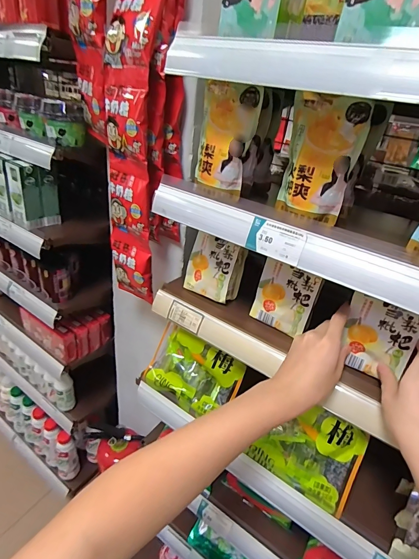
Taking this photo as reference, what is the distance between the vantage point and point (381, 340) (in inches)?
16.04

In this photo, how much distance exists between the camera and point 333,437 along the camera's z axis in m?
0.438

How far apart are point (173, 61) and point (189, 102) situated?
0.130 meters

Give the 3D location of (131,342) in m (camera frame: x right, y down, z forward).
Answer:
(-0.214, 0.172, 0.895)

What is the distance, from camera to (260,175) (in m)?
0.499

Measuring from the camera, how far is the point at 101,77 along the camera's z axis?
1.679ft

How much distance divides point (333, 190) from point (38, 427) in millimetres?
1121

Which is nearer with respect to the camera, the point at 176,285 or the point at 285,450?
the point at 285,450

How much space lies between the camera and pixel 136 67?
453 mm

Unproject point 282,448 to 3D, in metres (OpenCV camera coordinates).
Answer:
(0.105, 0.243, 0.472)

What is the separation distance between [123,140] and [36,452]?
1.076 m

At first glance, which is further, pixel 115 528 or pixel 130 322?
pixel 130 322

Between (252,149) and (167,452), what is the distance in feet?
1.256

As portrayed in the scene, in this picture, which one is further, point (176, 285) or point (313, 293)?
point (176, 285)

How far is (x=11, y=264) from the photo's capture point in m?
0.803

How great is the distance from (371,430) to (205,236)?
13.66 inches

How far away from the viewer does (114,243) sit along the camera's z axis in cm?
62.1

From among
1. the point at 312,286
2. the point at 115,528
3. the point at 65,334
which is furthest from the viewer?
the point at 65,334

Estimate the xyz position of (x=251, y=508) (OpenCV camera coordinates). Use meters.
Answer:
(0.079, 0.430, 0.616)

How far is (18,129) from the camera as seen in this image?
0.680 metres

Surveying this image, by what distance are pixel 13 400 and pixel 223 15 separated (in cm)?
121.6

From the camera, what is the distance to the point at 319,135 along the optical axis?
1.218ft

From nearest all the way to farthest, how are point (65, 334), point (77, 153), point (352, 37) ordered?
point (352, 37) → point (77, 153) → point (65, 334)
